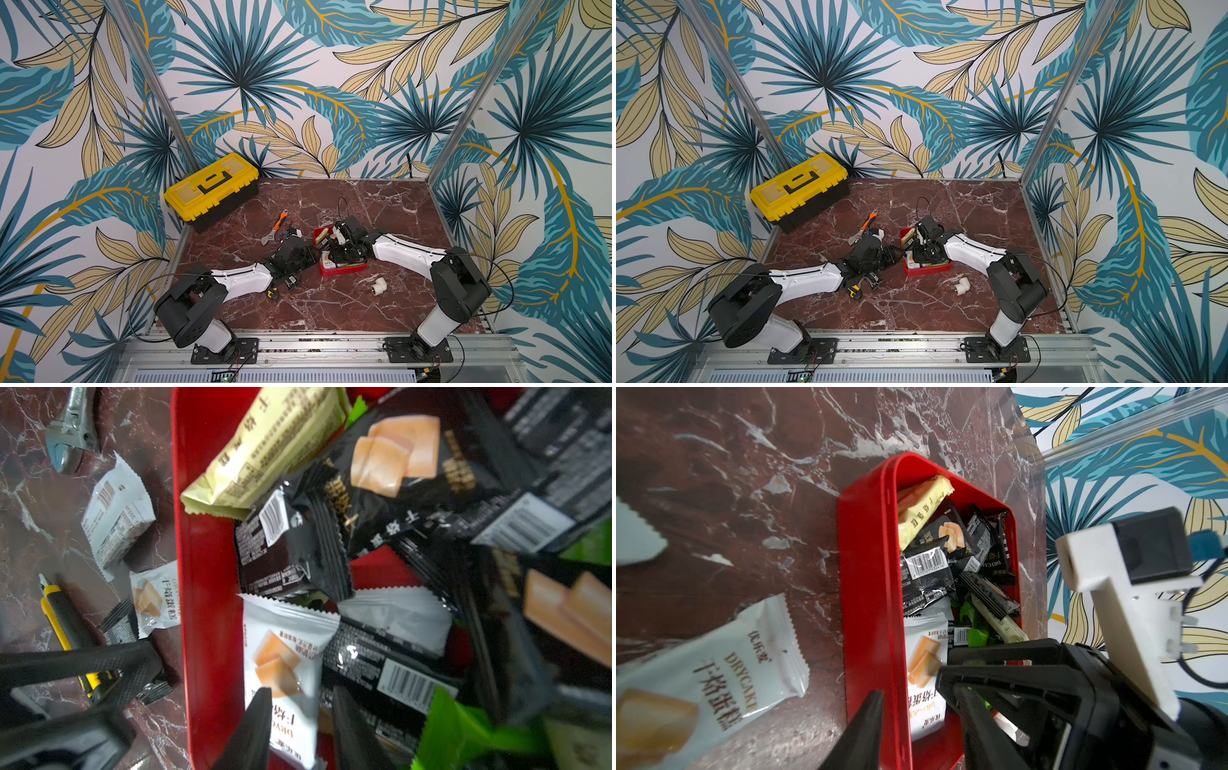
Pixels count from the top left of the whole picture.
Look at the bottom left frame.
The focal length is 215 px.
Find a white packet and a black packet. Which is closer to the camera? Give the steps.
White packet: pixel (116, 512), depth ≈ 16.9 cm
Black packet: pixel (120, 626), depth ≈ 19.0 cm
Compare the depths: 16.9 < 19.0
Closer: white packet
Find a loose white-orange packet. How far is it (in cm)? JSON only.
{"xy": [155, 599], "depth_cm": 16.6}
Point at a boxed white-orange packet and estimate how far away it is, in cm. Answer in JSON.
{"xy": [281, 645], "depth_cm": 10.0}
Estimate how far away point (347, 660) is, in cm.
10.2
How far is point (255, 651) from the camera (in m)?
0.110
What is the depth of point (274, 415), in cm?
7.7
